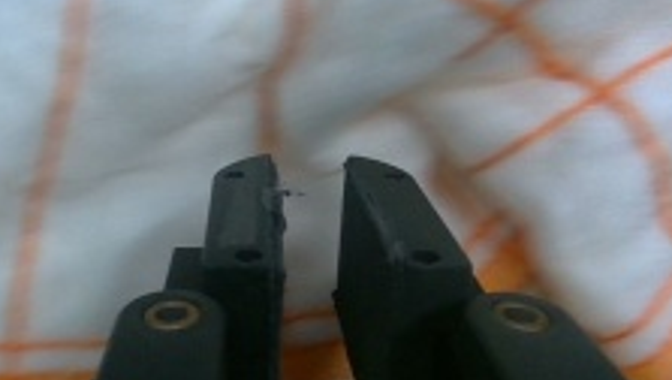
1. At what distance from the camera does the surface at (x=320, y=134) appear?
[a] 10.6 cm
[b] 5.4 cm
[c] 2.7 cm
[a]
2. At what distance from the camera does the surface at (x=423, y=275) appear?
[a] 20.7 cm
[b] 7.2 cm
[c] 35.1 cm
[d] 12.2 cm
[b]
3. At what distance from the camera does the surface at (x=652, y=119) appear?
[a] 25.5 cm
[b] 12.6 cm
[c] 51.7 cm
[b]
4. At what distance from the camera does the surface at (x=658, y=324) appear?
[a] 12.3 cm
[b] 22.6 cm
[a]
